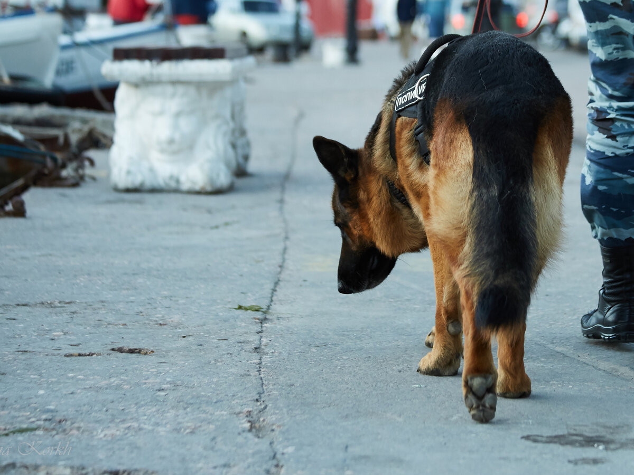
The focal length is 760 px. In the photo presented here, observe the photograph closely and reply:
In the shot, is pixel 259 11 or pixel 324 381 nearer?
pixel 324 381

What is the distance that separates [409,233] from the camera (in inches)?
119

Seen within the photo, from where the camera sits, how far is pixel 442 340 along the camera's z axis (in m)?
2.66

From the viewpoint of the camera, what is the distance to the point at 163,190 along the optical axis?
6.11 m

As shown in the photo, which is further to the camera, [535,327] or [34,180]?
[34,180]

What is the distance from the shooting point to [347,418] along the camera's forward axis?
7.49ft

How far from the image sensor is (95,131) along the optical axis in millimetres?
7578

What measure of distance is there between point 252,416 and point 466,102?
116cm

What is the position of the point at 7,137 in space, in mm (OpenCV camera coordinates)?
(-2248, -728, 5531)

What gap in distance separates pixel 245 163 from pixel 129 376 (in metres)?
4.42

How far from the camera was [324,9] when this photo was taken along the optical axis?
39.9 metres

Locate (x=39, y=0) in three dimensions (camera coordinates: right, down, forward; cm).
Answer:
(-591, -505, 1622)

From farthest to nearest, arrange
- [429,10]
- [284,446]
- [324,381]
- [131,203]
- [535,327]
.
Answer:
[429,10]
[131,203]
[535,327]
[324,381]
[284,446]

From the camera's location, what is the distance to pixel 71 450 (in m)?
2.03

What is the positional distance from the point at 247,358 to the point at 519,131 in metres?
1.27

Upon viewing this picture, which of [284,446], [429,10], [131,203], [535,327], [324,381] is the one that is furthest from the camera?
[429,10]

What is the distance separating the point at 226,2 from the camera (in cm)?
2591

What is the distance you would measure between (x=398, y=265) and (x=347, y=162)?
1.38 metres

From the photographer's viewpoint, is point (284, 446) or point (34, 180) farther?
point (34, 180)

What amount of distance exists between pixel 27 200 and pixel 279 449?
4.25 metres

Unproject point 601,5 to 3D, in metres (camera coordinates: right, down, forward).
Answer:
(1.10, -0.89, 2.93)

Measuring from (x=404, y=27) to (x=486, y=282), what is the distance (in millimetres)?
20488

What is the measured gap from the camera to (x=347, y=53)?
68.8 ft
